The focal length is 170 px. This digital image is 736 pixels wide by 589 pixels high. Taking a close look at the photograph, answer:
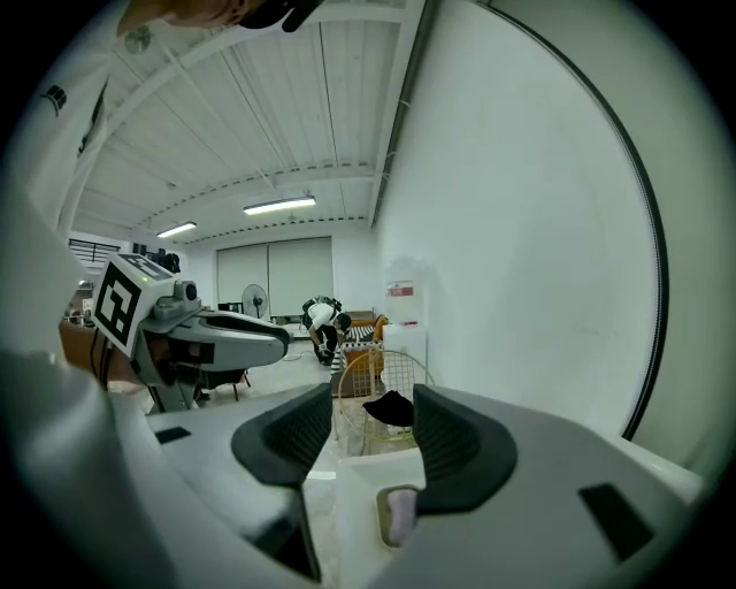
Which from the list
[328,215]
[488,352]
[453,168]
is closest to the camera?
[488,352]

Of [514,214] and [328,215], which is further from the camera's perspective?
[328,215]

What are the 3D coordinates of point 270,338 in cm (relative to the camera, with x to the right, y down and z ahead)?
(-9.1, 3.6, 14.3)

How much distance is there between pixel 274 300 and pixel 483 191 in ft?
14.065

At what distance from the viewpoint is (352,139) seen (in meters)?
1.623

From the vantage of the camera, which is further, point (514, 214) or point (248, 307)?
point (248, 307)

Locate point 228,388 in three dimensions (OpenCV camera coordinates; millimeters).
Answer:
(-1794, 1125, 1683)

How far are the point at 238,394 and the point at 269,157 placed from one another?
2943mm

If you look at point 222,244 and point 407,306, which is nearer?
point 407,306

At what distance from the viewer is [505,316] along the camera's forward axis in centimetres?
48.4

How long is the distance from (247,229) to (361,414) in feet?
15.058

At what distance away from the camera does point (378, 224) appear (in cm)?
329.4

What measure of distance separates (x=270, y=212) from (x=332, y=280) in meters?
1.969

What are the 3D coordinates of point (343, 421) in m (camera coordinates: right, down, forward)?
(-0.247, 1.101, 1.364)

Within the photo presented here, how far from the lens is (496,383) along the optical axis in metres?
0.505

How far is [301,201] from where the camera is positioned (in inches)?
89.51

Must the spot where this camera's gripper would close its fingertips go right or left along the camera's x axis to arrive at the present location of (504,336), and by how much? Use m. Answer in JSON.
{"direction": "right", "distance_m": 0.448}

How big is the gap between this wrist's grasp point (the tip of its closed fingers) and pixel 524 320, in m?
0.540

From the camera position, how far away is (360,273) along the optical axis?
388.1 centimetres

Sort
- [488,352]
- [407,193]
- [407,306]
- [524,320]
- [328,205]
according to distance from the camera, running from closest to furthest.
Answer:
1. [524,320]
2. [488,352]
3. [407,306]
4. [407,193]
5. [328,205]

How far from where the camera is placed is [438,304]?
986 millimetres

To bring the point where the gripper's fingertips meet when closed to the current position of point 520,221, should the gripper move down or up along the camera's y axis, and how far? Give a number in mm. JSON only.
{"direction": "up", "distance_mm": 279}

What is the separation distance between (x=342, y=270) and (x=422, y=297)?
2915 mm

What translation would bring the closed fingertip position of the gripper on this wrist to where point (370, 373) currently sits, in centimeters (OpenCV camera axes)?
(0.8, 46.2, 104.2)

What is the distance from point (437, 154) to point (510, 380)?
116.5cm

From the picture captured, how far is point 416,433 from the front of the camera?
0.310 feet

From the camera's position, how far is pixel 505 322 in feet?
1.588
